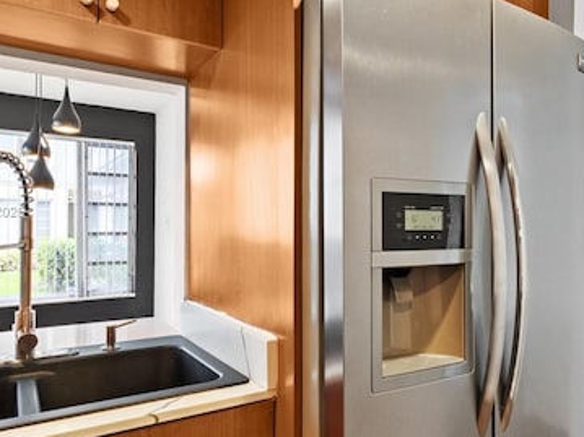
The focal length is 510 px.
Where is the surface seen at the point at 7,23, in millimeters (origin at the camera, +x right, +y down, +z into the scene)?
(-754, -523, 1439)

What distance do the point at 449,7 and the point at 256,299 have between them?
2.88ft

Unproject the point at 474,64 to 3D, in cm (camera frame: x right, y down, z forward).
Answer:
(45, -38, 122)

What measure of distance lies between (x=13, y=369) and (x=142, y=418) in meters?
0.60

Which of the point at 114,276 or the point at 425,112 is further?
the point at 114,276

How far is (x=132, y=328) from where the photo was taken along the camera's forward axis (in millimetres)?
1946

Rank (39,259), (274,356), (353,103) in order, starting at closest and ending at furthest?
(353,103) → (274,356) → (39,259)

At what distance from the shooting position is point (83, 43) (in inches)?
62.2

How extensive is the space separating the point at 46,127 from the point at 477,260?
163cm

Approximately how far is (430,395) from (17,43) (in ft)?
4.99

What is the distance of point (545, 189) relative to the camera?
4.45 feet

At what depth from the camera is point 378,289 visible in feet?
3.58

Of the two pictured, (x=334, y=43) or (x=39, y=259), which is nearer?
(x=334, y=43)

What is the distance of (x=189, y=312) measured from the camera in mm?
1816

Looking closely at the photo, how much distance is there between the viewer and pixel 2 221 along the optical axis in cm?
181

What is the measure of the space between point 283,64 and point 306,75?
88mm

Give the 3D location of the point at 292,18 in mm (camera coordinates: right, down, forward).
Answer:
(4, -468, 1197)

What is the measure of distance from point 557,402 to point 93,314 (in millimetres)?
1814

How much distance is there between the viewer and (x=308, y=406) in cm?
118

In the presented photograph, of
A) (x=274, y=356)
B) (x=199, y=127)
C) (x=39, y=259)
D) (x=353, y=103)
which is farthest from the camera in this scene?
(x=39, y=259)

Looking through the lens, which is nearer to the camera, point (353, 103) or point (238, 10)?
point (353, 103)

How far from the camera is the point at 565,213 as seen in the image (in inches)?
55.7

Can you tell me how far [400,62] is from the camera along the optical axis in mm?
1114
